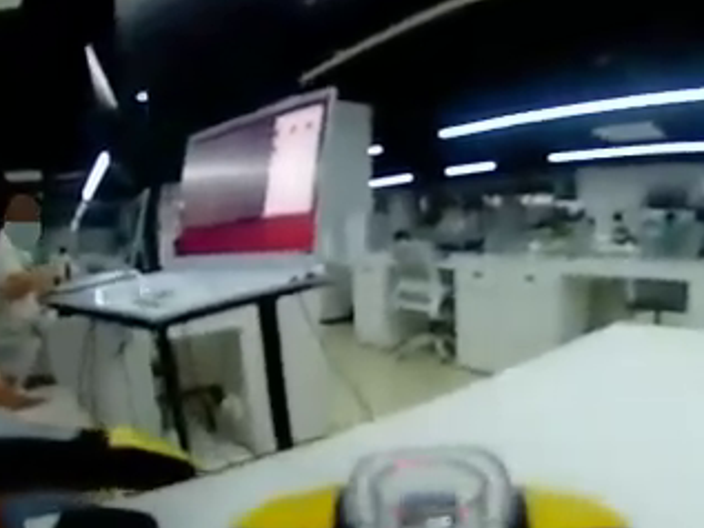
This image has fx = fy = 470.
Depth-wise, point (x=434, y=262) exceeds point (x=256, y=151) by 276cm.
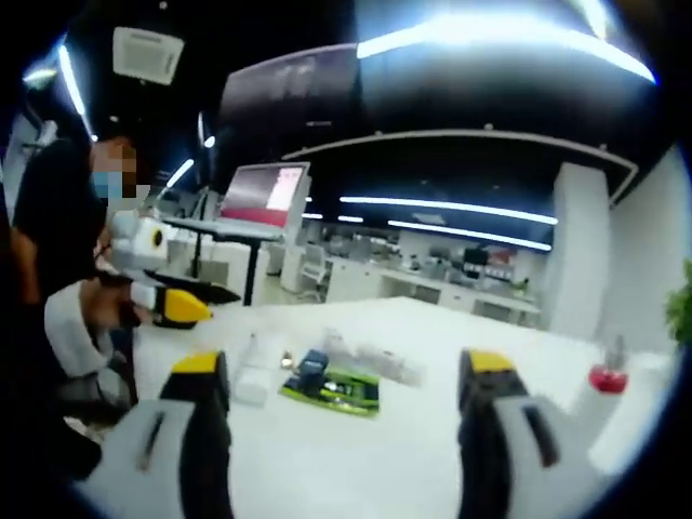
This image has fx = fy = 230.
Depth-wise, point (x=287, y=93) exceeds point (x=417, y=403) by 37cm.
